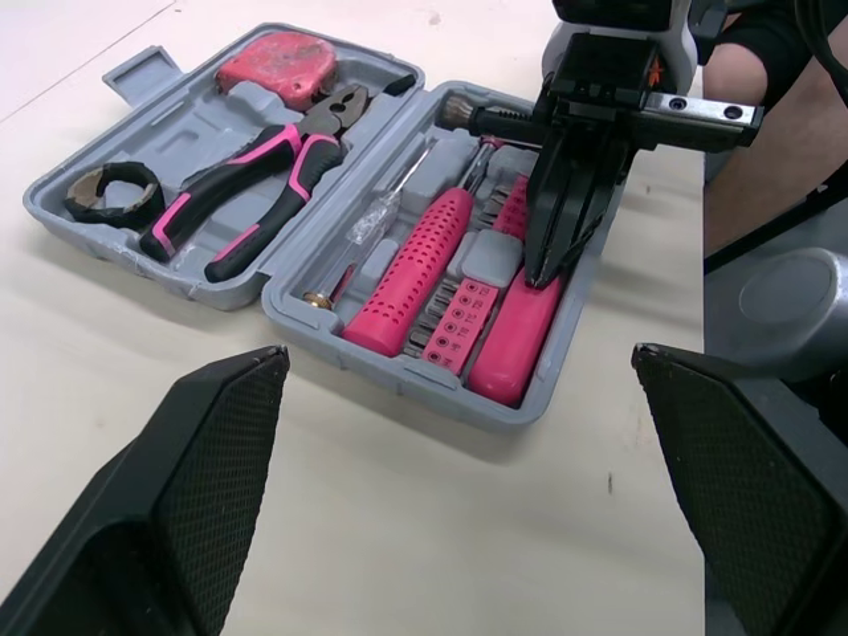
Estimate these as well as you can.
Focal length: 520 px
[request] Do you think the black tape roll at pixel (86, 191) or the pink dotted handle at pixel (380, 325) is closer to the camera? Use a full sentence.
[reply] Of the black tape roll at pixel (86, 191) and the pink dotted handle at pixel (380, 325), the lower depth value goes to the pink dotted handle.
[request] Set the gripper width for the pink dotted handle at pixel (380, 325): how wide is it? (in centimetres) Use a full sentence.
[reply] From the image, the width of the pink dotted handle at pixel (380, 325) is estimated at 2.0 cm.
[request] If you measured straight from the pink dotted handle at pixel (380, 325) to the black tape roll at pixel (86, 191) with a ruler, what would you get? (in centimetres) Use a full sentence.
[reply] The pink dotted handle at pixel (380, 325) and the black tape roll at pixel (86, 191) are 15.4 cm apart.
